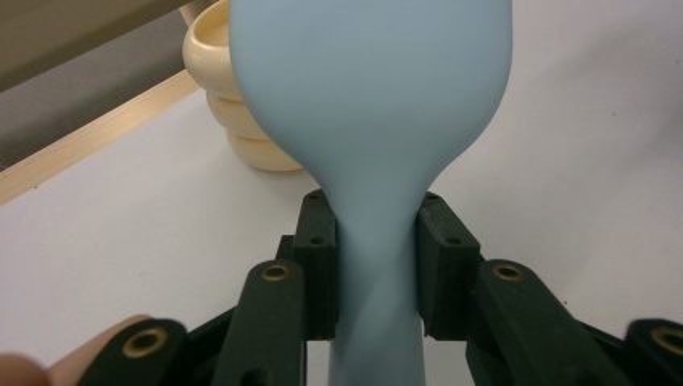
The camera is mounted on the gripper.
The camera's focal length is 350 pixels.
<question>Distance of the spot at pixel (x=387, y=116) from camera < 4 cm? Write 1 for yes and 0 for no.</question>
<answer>0</answer>
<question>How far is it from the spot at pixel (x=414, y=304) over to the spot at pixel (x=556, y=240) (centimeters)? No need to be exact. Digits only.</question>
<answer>16</answer>
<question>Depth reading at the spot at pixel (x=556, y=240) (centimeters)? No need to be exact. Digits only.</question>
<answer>20</answer>
